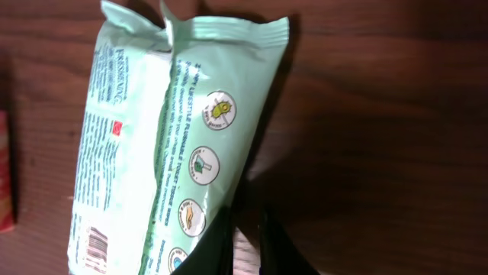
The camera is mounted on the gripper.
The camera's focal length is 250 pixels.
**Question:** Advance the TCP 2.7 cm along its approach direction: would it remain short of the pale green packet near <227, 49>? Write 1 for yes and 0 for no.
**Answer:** 0

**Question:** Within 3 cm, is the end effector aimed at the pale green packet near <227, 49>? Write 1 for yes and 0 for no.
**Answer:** 0

